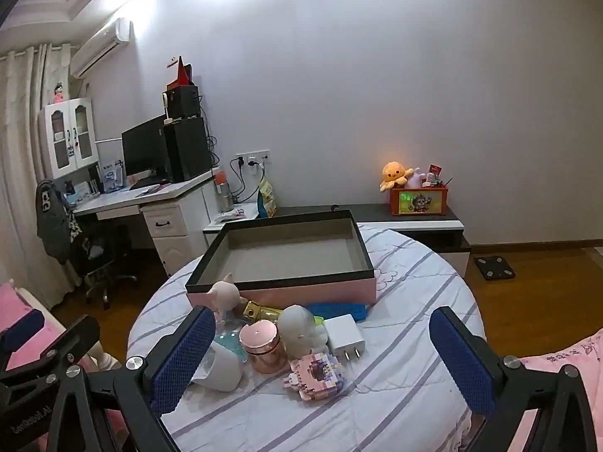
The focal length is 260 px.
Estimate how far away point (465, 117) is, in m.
1.258
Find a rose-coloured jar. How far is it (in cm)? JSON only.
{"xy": [259, 338], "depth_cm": 25.5}
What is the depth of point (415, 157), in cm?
142.4
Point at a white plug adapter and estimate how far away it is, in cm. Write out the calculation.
Position in the image: (345, 338)
Edge pixels: (327, 342), (361, 333)
Apparent span = sqrt((361 - 327)^2 + (342 - 333)^2) = 35 px
Real span ≈ 4.1 cm
Distance from the camera = focal length * real span / apparent span = 260 * 4.1 / 35 = 30.5 cm
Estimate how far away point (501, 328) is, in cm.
99.9
